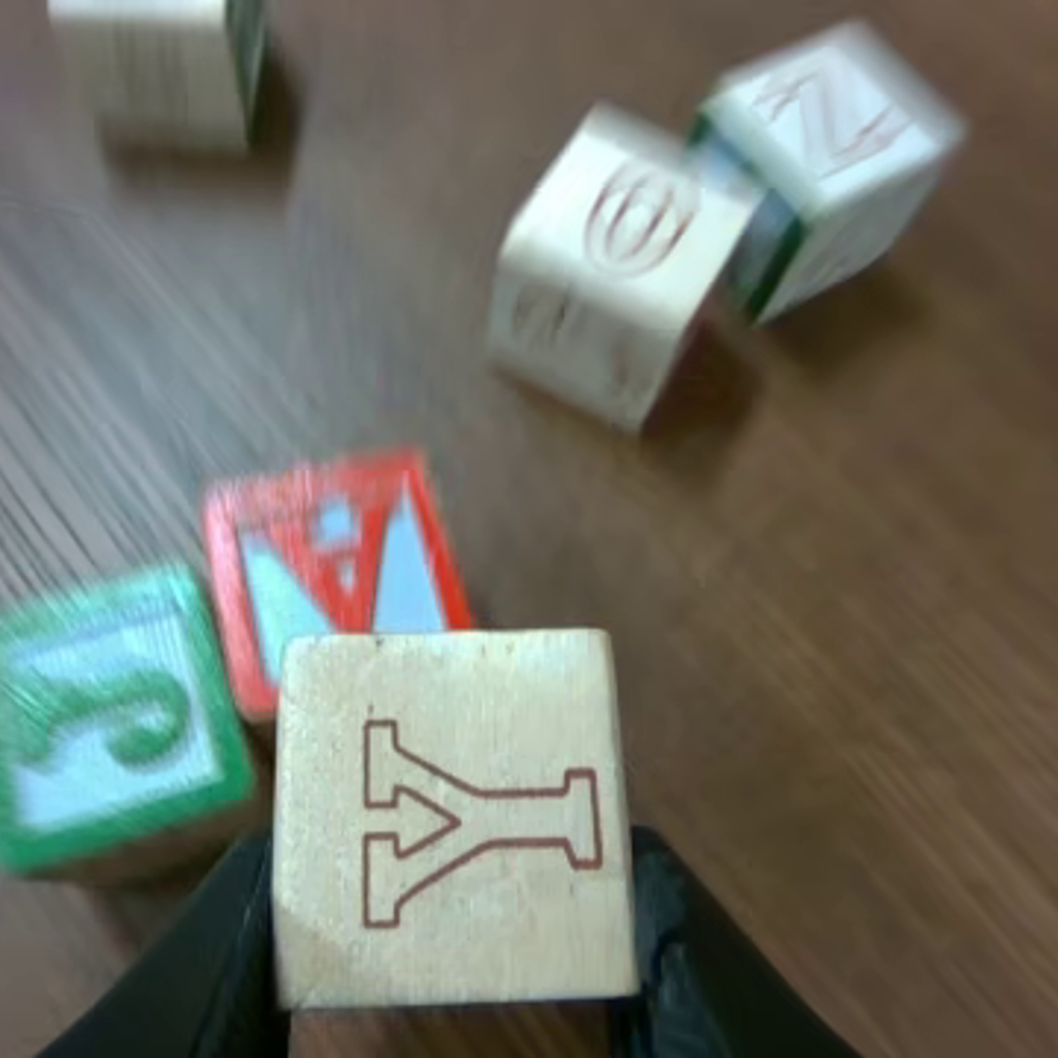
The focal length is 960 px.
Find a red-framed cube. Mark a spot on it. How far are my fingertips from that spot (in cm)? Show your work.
Where the fingertips would meet: at (458, 876), depth: about 9.5 cm
Red-framed cube: at (330, 548), depth: about 12.1 cm
Ahead = object depth - fingertip depth = 12.1 - 9.5 = 2.6 cm
Right of the fingertips: about -1.6 cm
Down from the fingertips: about -3.2 cm
Distance = sqrt(ahead^2 + right^2 + down^2) = sqrt(2.6^2 + (-1.6)^2 + (-3.2)^2) = 4.4 cm
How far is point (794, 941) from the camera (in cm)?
13.3
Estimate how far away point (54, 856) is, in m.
0.105
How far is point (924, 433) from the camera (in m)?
0.166
